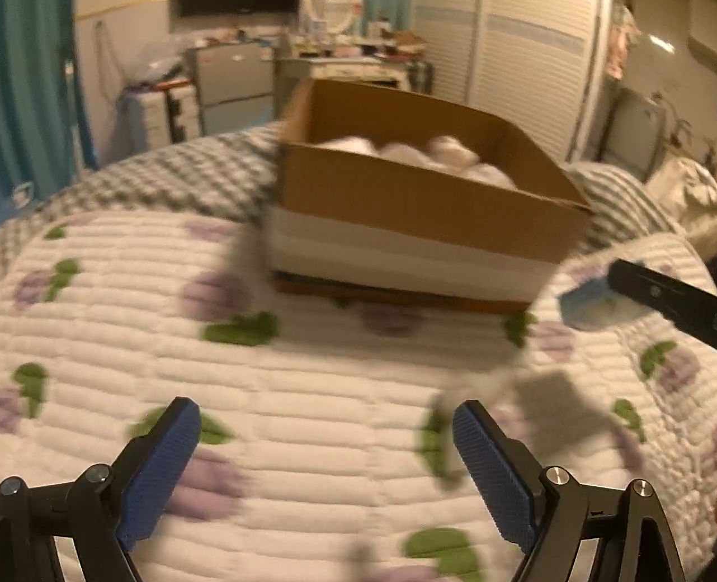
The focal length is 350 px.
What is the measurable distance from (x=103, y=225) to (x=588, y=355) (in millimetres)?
427

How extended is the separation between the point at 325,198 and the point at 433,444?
147mm

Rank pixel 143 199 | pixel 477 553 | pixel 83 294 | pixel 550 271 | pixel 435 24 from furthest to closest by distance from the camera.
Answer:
pixel 435 24, pixel 143 199, pixel 550 271, pixel 83 294, pixel 477 553

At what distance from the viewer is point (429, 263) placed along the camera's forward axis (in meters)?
0.22

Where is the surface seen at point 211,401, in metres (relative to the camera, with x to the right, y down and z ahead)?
(-0.075, 0.057, 0.160)

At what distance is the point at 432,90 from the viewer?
2.28m

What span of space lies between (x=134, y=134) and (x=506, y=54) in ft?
7.31

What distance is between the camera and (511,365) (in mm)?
231

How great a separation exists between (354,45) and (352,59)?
0.22 m

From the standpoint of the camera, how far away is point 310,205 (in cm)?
18.6

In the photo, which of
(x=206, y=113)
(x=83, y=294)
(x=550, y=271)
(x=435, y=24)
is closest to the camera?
(x=83, y=294)

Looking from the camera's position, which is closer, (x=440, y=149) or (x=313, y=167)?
(x=313, y=167)

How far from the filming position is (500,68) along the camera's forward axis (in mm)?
1795

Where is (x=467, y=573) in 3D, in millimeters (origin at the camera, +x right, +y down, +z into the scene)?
(57, 133, 118)

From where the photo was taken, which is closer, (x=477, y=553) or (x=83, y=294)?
(x=477, y=553)

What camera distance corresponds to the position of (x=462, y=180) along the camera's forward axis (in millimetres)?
175

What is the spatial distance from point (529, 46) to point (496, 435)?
94.62 inches

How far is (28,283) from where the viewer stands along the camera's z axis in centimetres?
18.0

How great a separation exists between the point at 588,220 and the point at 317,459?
0.741 feet

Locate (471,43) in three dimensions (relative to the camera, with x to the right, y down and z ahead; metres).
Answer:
(0.826, -1.715, 1.850)

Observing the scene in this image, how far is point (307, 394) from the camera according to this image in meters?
0.18

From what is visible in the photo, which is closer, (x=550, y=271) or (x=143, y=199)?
(x=550, y=271)

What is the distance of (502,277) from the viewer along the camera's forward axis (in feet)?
0.75
